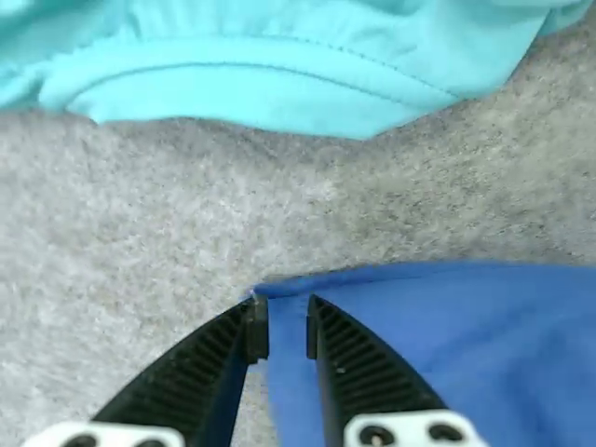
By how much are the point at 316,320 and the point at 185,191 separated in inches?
3.01

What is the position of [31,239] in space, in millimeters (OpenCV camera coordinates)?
(-102, 8, 170)

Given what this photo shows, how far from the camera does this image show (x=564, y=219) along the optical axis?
0.165m

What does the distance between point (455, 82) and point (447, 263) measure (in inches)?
3.40

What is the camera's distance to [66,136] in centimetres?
15.3

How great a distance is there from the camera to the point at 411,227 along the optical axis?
0.548ft

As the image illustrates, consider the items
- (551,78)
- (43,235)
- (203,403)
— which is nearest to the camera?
(203,403)

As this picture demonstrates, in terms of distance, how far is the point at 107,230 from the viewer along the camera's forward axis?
0.168 m

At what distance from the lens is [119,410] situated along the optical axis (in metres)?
0.079

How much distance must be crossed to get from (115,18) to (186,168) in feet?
0.179

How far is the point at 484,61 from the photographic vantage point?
0.355 feet

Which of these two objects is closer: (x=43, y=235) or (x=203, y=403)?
(x=203, y=403)

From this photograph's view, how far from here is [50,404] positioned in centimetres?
20.8

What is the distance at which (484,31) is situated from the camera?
0.106 metres

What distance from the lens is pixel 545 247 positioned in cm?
17.0

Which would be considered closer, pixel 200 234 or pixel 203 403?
pixel 203 403

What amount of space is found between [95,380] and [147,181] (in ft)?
0.350

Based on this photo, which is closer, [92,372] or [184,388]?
[184,388]

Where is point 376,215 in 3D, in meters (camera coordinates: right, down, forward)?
(0.035, -0.002, 0.165)

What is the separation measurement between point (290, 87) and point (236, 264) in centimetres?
8.8

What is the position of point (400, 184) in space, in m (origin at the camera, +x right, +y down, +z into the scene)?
(0.043, -0.013, 0.159)

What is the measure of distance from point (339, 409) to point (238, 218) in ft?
0.316

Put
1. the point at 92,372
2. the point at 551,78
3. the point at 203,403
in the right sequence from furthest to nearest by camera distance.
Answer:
the point at 92,372
the point at 551,78
the point at 203,403
